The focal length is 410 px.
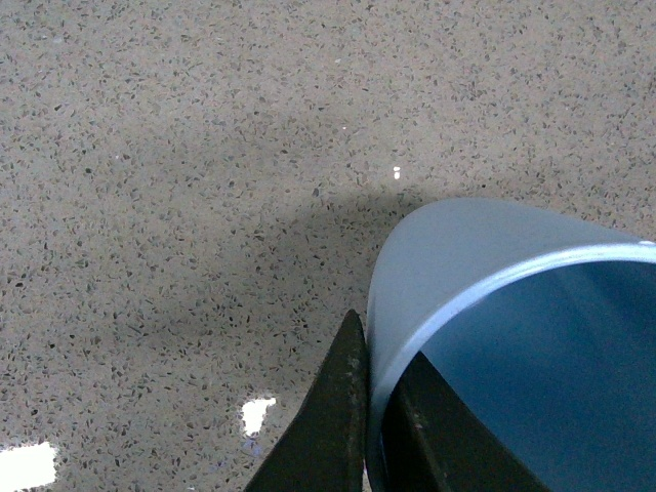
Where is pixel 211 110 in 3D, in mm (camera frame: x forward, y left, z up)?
(199, 57, 69)

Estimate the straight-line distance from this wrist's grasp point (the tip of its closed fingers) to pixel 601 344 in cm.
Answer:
7.8

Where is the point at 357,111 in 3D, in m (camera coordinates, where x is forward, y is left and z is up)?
(0.205, -0.015, 0.071)

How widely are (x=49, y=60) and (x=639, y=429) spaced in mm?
274

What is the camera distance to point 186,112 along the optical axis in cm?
19.8

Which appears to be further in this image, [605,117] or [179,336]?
[605,117]

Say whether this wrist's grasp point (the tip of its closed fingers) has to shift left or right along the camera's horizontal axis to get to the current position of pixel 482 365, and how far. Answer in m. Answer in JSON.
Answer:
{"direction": "right", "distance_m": 0.046}

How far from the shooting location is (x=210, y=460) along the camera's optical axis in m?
0.180

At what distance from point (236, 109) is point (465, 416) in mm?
178

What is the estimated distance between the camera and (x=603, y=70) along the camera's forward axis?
0.217m

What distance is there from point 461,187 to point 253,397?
141 millimetres

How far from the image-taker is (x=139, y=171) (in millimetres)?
193

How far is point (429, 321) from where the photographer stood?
0.068 meters

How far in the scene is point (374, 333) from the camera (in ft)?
0.284

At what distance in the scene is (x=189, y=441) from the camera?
0.180m

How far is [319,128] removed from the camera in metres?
0.202

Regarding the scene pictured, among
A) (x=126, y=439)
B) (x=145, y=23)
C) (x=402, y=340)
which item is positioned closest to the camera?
(x=402, y=340)

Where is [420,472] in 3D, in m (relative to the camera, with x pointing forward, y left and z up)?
(0.060, -0.014, -0.032)

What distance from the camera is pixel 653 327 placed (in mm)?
106

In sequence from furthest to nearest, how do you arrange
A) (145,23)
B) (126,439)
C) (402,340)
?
(145,23)
(126,439)
(402,340)

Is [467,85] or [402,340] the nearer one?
[402,340]

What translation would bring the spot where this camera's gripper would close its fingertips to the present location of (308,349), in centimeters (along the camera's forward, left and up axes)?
(8.7, 1.8, -2.3)

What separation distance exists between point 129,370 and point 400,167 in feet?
0.517

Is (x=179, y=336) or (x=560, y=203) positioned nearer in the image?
(x=179, y=336)

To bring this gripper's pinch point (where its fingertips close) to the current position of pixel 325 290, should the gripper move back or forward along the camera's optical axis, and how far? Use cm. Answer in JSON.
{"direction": "forward", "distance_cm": 9.1}

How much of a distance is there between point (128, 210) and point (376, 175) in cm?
11.9

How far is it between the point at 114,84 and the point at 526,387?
0.221 metres
